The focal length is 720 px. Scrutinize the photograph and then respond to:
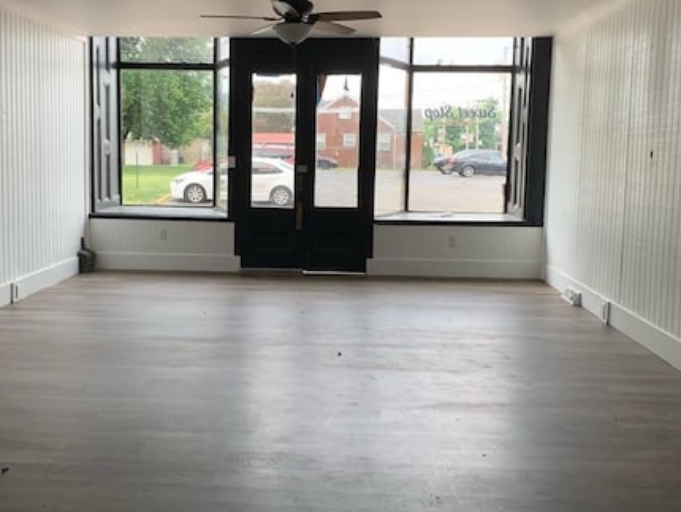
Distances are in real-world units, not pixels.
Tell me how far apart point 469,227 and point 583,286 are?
5.47 ft

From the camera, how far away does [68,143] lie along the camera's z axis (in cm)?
758

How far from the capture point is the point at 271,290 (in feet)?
23.7

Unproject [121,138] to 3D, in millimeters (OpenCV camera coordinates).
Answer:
(-2673, -1428, 8530)

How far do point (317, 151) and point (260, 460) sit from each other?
210 inches

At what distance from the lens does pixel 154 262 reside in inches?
324

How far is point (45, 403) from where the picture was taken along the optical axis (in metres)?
3.89

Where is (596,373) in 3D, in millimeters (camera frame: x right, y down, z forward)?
(1644, 752, 4778)

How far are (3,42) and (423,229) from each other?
15.5ft

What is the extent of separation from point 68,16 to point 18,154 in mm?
1424

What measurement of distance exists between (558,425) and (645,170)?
8.37 feet

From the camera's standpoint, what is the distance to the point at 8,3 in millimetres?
5976

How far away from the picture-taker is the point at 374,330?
18.8 ft

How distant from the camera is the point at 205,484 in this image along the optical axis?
3021 millimetres

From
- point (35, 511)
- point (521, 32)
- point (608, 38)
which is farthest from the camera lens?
point (521, 32)

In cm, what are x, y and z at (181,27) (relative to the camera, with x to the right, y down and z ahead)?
(-163, -233, 714)

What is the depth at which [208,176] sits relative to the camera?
333 inches

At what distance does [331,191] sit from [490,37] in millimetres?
2398

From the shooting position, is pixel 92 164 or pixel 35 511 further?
pixel 92 164

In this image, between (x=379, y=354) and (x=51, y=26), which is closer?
(x=379, y=354)

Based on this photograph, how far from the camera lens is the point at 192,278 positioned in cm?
786

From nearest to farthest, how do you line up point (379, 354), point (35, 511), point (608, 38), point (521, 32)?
point (35, 511) < point (379, 354) < point (608, 38) < point (521, 32)

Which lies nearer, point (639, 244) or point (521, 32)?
point (639, 244)
